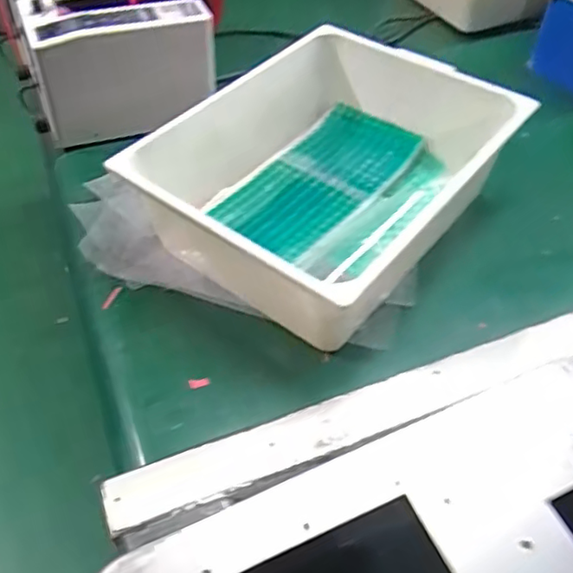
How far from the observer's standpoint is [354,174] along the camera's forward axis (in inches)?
28.43

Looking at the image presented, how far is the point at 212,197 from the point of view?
0.700m

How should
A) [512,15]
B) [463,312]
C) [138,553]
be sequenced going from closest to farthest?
[138,553]
[463,312]
[512,15]

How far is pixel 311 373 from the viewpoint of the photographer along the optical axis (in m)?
0.552

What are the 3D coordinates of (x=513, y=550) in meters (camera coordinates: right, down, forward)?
(0.127, 0.148, 0.335)

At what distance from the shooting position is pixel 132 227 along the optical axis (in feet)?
2.191

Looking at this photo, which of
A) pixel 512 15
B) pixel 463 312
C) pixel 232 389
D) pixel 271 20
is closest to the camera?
pixel 232 389

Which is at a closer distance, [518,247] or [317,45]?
[518,247]

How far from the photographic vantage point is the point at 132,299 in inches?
24.02

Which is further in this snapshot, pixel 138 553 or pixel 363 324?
pixel 363 324

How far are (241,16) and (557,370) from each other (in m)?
0.958

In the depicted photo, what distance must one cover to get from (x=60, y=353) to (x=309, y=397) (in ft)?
4.359

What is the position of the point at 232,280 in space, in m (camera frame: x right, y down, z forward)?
(-0.066, -0.008, 0.735)

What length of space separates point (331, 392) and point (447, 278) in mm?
188

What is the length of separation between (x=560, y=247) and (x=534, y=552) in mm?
410

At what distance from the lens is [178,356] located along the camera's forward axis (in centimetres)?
56.3

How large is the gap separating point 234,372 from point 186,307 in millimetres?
89

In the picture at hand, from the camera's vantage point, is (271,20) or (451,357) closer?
(451,357)

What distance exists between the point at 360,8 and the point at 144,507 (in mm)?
1115

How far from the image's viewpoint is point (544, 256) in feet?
2.128

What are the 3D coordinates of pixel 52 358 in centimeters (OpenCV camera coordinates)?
(-67.4, 20.8, 172.5)

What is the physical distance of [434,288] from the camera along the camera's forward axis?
61.9 centimetres

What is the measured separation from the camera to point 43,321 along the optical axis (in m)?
1.650
